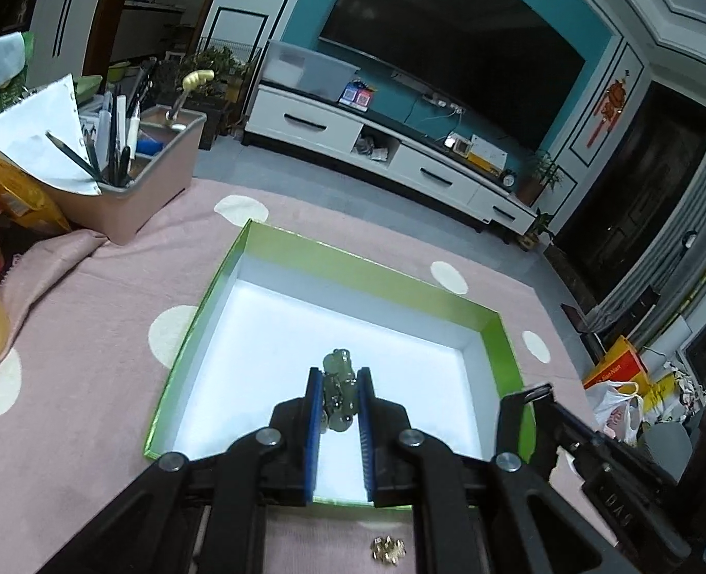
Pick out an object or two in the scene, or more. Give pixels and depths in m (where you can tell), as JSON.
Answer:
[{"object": "green jade bead bracelet", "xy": [338, 392]}, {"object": "gold trinket", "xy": [388, 550], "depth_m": 0.160}, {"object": "green-rimmed box", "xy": [235, 258]}]

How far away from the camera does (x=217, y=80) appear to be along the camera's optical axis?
1.375 m

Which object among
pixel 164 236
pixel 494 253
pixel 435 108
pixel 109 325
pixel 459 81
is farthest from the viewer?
pixel 494 253

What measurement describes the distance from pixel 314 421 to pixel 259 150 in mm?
1787

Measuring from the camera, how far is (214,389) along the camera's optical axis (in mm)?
209

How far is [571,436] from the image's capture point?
0.464 feet

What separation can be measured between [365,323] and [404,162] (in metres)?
1.617

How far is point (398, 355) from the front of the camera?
0.315 m

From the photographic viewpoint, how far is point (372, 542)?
17.1 cm

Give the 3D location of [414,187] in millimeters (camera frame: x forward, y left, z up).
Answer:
(1837, -375, 602)

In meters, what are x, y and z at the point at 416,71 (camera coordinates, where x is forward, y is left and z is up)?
(1.563, -0.399, 1.295)

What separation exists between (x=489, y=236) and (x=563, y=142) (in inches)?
40.42

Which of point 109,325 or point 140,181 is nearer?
point 109,325

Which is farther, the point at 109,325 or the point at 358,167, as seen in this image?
the point at 358,167

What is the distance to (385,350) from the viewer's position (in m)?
0.313

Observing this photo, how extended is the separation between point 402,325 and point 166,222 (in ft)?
0.944

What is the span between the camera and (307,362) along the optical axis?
263mm

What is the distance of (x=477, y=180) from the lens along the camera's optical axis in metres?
1.821
